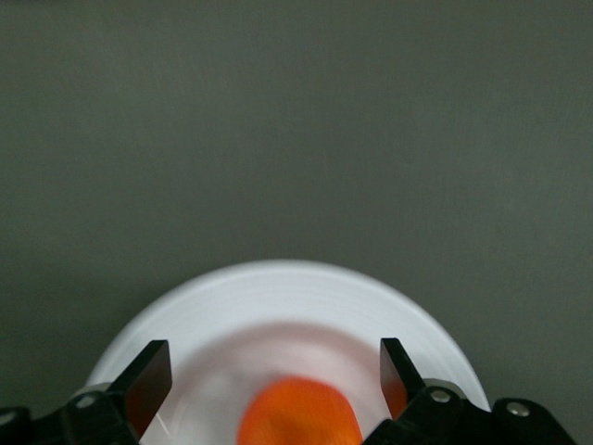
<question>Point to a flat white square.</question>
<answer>The camera can't see the flat white square from here.</answer>
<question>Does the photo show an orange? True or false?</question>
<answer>true</answer>
